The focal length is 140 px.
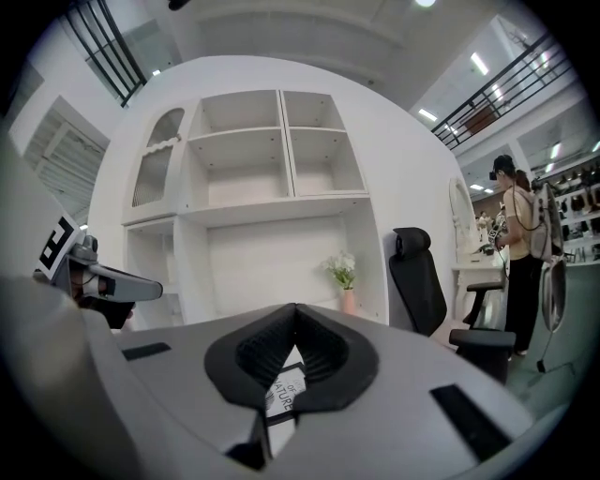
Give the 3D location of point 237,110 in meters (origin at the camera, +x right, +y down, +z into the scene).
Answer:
(-0.342, -0.708, 0.601)

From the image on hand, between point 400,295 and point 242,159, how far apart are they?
100.1 cm

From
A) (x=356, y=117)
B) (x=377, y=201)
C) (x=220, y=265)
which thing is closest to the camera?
(x=220, y=265)

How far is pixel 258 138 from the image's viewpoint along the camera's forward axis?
52.3cm

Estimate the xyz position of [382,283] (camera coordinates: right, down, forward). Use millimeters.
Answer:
(311, 175, 476)

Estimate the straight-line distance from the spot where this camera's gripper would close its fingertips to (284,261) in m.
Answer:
0.571

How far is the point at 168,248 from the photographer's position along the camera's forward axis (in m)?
0.582

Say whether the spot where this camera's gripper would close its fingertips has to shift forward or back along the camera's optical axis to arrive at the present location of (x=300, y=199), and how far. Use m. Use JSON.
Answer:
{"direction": "forward", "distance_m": 0.353}

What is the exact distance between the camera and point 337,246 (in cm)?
72.1

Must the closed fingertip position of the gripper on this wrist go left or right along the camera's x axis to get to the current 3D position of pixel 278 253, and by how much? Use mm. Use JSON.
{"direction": "left", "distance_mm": 89}

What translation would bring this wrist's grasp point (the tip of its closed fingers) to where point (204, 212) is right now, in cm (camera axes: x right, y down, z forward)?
(-31.0, -13.6, 31.9)

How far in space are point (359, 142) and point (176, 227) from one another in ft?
3.767

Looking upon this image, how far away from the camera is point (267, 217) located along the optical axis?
1.990 ft

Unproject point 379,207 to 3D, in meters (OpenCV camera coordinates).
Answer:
(0.487, -0.178, 0.790)

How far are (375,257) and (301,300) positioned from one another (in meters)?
0.391

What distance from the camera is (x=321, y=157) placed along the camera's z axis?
28.35 inches

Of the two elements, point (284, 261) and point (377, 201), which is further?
point (377, 201)

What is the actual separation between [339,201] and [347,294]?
0.393 metres

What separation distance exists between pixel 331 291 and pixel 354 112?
4.439 feet

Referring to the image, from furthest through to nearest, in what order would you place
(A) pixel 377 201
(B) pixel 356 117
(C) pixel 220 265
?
(B) pixel 356 117
(A) pixel 377 201
(C) pixel 220 265

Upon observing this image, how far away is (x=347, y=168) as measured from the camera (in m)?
0.597

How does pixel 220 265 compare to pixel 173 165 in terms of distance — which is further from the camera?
pixel 220 265

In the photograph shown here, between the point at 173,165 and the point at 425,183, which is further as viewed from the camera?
the point at 425,183

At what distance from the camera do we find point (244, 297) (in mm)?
615

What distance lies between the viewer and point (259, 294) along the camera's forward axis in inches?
24.75

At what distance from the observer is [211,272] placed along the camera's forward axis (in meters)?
0.608

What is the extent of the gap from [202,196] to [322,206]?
555 millimetres
